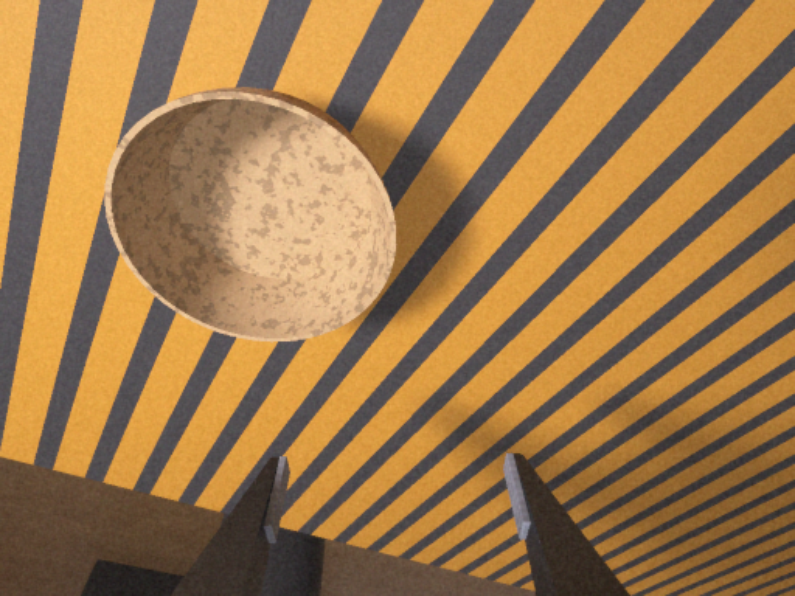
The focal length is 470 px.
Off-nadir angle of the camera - 38°
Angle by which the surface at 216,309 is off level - 79°
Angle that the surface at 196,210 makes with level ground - 0°
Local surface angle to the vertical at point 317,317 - 10°
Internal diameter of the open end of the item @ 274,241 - 6.3 centimetres
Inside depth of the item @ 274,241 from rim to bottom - 2.1 centimetres
